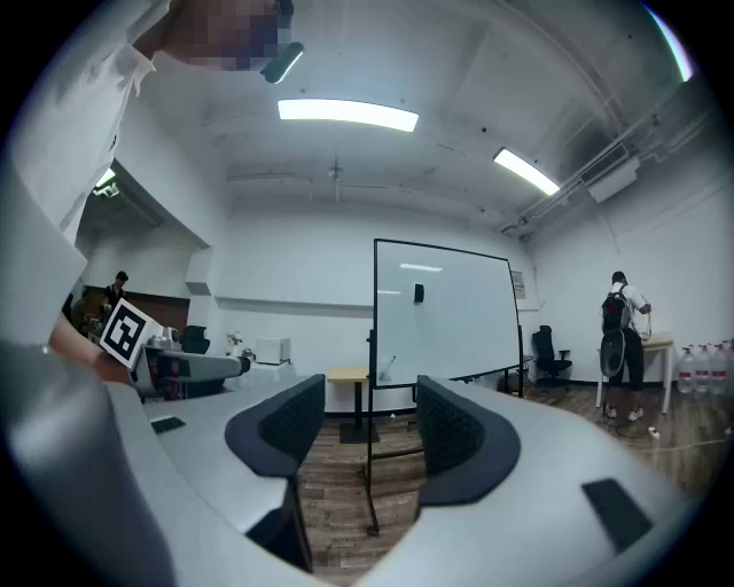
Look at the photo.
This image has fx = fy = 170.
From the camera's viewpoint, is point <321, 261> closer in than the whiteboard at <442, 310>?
No.
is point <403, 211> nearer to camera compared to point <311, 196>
No.
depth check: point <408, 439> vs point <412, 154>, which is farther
point <412, 154>
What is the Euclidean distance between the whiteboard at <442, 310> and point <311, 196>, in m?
2.4
